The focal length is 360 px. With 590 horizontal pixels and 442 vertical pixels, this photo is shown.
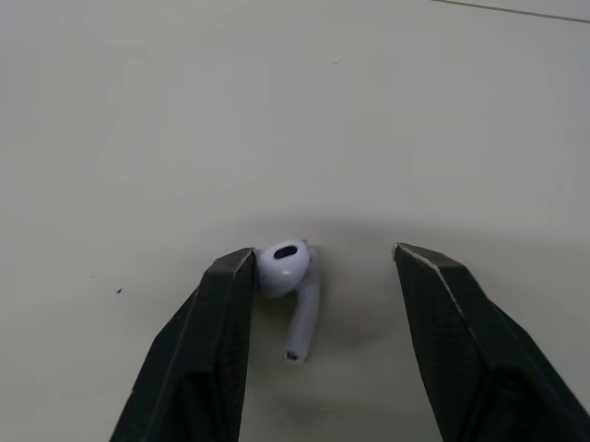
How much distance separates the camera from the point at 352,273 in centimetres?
10.1

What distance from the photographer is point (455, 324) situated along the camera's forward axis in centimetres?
6.7

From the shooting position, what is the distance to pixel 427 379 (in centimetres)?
7.8

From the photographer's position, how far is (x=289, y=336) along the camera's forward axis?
91 millimetres

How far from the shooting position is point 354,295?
0.099 metres

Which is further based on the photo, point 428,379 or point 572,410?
point 428,379

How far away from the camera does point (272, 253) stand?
0.095 metres

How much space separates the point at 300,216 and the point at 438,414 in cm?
5.9

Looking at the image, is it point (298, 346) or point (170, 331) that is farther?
point (298, 346)

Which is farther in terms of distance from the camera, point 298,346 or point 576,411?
point 298,346

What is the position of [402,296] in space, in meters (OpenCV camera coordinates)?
(0.029, 0.020, 0.099)

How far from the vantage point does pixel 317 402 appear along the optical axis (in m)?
0.087

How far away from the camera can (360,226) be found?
106 millimetres

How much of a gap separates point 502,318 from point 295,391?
2.00 inches

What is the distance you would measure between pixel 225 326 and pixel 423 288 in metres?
0.044

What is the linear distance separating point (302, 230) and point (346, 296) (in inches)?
0.87

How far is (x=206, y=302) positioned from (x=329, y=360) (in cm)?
4.0

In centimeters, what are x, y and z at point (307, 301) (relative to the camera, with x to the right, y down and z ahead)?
(0.3, 2.0, 9.3)

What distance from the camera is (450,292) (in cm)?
6.9

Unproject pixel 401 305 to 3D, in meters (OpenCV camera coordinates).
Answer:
(0.029, 0.023, 0.098)
